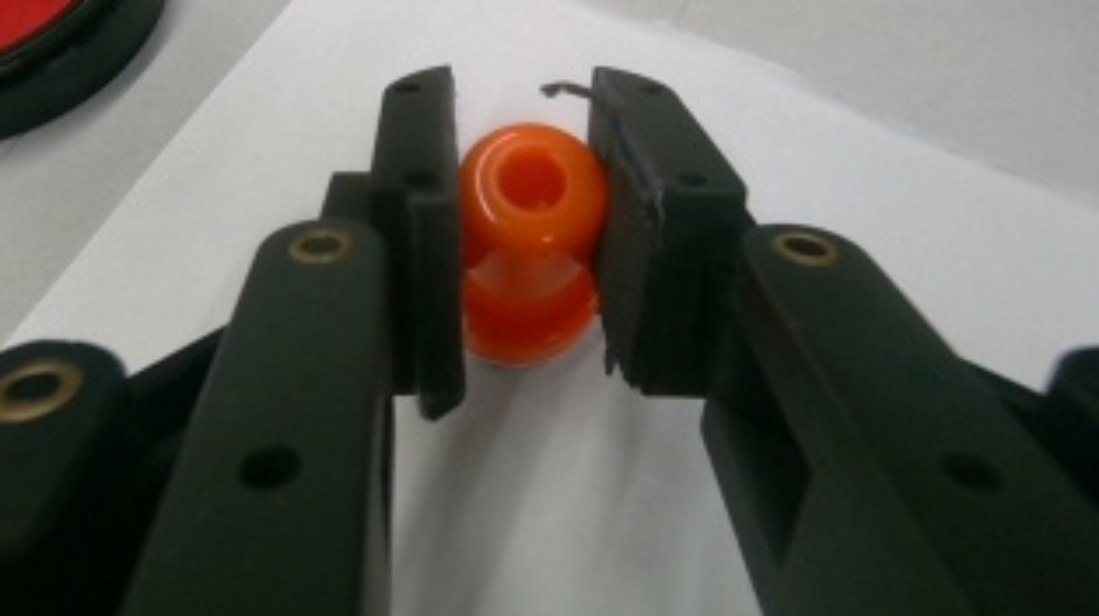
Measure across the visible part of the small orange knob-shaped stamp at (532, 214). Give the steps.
Actual span ≈ 3.3 cm
Edges: (532, 127), (532, 362)
Apparent span = 362 - 127 = 235 px
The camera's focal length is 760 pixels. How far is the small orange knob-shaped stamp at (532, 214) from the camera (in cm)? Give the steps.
Depth = focal length · actual span / apparent span = 760 · 3.3 / 235 = 10.7 cm
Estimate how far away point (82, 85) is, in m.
0.131
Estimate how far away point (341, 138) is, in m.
0.131
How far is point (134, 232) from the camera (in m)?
0.122
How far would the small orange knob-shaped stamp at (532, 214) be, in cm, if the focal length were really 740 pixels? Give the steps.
Depth = focal length · actual span / apparent span = 740 · 3.3 / 235 = 10.4 cm
